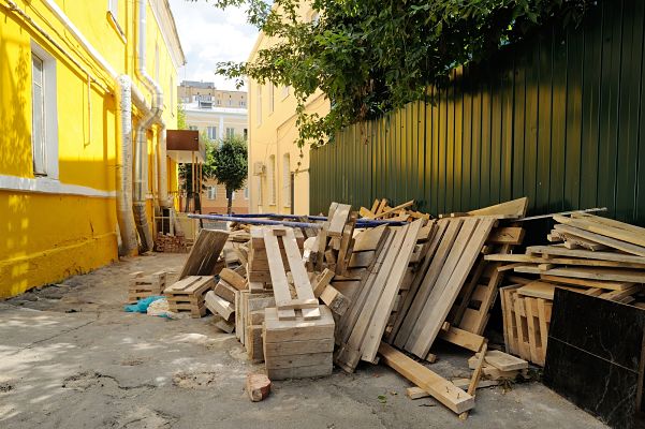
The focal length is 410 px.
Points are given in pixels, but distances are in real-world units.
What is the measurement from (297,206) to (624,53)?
11060 mm

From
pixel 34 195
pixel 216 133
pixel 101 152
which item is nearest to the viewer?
pixel 34 195

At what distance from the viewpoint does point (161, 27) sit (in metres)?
16.3

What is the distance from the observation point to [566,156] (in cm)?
357

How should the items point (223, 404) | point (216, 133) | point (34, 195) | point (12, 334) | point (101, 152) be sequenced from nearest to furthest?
1. point (223, 404)
2. point (12, 334)
3. point (34, 195)
4. point (101, 152)
5. point (216, 133)

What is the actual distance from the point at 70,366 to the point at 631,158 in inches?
182

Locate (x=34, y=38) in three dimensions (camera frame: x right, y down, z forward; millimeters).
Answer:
(-4318, -2651, 6207)

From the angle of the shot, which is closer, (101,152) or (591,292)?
(591,292)

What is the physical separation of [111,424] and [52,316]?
2.97 m

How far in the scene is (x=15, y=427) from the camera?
2396 millimetres

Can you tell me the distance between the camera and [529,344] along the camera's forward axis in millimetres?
3234

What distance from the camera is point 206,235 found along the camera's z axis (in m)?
5.93

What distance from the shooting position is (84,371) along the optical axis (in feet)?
10.5

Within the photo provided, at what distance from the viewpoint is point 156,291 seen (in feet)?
19.0

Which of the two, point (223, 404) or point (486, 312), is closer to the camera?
point (223, 404)

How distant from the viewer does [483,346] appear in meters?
3.30

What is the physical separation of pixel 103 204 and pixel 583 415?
9534 millimetres

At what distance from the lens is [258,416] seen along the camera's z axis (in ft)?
8.33

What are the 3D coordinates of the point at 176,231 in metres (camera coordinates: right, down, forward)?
(-5.01, 0.57, 14.19)

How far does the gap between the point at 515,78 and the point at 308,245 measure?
110 inches

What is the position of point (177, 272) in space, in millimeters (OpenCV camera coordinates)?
(-2913, 1176, 8312)

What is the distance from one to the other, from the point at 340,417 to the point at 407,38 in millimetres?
3812
